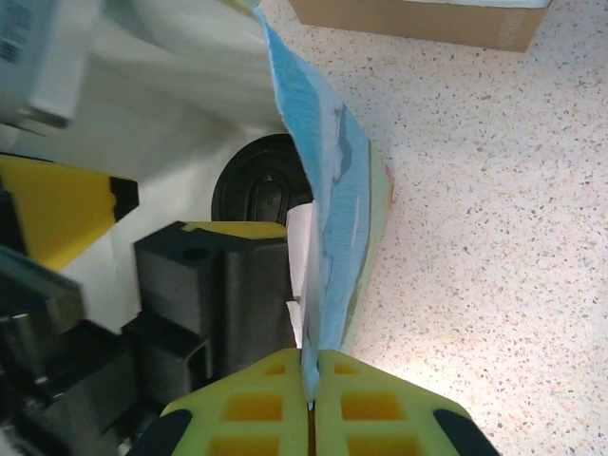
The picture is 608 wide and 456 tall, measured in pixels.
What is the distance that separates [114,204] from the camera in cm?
17.9

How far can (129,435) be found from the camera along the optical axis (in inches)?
3.89

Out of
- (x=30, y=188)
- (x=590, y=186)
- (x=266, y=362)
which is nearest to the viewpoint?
(x=266, y=362)

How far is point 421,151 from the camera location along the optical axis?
32.5 centimetres

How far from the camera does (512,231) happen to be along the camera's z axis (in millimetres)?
300

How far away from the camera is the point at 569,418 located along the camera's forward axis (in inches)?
11.10

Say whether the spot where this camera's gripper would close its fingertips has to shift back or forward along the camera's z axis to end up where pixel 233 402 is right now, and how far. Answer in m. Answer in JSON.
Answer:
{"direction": "back", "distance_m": 0.024}

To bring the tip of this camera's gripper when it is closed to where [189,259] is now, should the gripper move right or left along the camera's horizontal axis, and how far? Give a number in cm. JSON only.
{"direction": "left", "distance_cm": 2.9}

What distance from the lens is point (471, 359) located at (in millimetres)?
305

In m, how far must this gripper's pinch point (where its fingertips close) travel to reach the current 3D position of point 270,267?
0.029

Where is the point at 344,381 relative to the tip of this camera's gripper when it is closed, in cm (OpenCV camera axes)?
(0.6, -0.5, -2.0)

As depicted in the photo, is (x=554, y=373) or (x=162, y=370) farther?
(x=554, y=373)

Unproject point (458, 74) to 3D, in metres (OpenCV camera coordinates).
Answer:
(0.132, -0.136, 0.319)

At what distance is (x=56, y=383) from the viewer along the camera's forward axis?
3.24 inches

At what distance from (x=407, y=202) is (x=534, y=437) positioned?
0.211 metres

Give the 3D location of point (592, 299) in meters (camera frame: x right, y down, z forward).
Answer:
(0.219, 0.052, 0.281)

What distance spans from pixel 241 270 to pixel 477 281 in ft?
0.876

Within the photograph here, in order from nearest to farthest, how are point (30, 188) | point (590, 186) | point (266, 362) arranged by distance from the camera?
point (266, 362), point (30, 188), point (590, 186)

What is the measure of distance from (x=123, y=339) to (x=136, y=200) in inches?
4.46

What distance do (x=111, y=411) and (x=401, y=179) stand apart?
287 mm

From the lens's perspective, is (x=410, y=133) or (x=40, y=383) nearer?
(x=40, y=383)

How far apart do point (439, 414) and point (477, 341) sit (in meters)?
0.278

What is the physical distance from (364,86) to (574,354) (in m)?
0.282

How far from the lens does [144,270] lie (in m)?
0.093

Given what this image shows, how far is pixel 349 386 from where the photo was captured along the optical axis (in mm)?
72

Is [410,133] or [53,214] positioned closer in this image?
[53,214]

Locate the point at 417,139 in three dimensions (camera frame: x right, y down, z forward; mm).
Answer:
(99, -82, 327)
